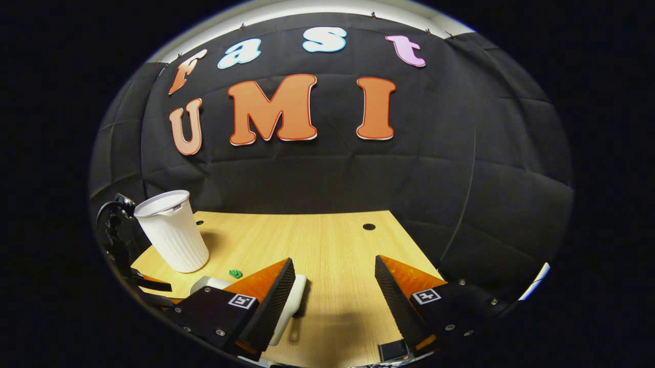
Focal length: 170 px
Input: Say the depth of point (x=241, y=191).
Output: Around 61.2 cm.
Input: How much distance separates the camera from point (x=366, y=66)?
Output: It's roughly 41.0 cm from the lens.
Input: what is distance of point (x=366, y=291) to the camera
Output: 29.9 cm from the camera.
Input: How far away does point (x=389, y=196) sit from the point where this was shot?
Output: That's 64.0 cm.
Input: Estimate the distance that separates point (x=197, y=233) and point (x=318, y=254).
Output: It comes to 38.0 cm.
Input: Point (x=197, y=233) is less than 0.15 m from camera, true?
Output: No.
